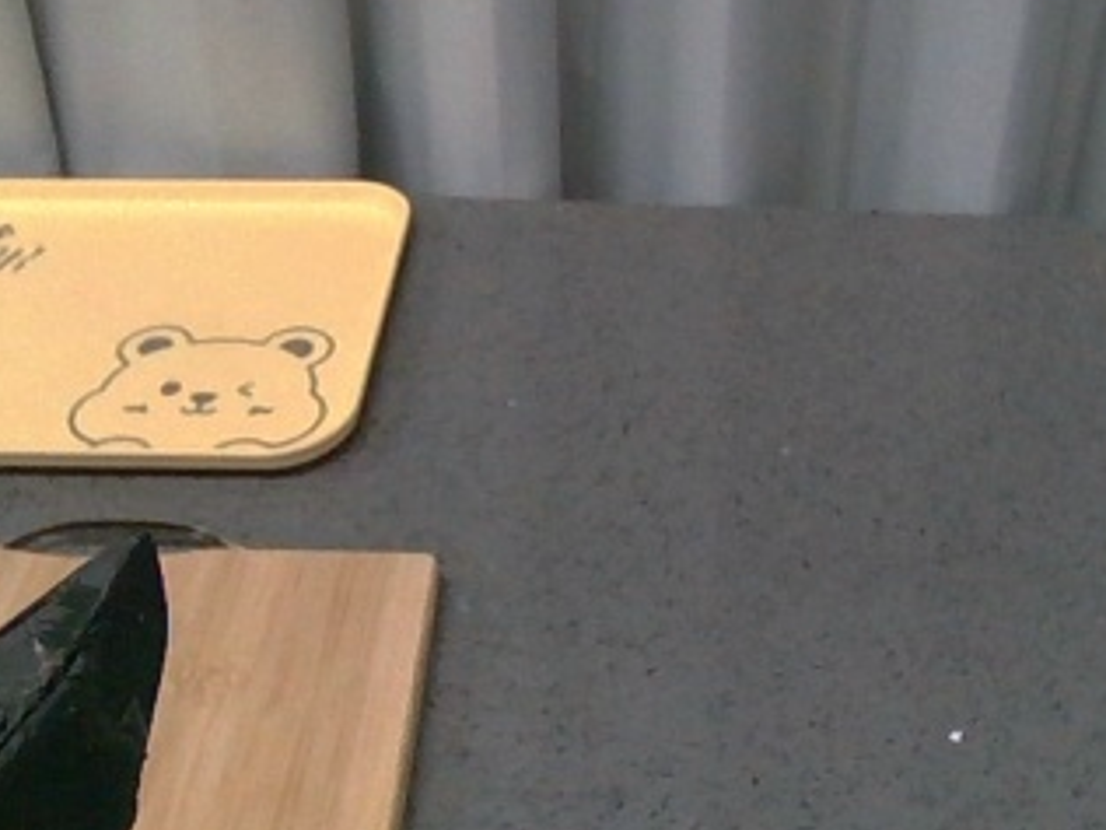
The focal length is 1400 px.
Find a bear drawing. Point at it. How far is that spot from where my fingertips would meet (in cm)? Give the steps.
Where the fingertips would meet: at (702, 568), depth ≈ 10.0 cm
Bear drawing: at (183, 393), depth ≈ 59.1 cm
Ahead = object depth − fingertip depth = 59.1 − 10.0 = 49.1 cm
Right of the fingertips ≈ -18.1 cm
Down from the fingertips ≈ 3.6 cm
Straight-line distance = √(ahead² + right² + down²) = √(49.1² + (-18.1)² + 3.6²) = 52.5 cm
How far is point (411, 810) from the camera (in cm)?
41.3
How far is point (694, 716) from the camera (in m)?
0.443
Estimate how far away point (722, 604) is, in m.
0.486
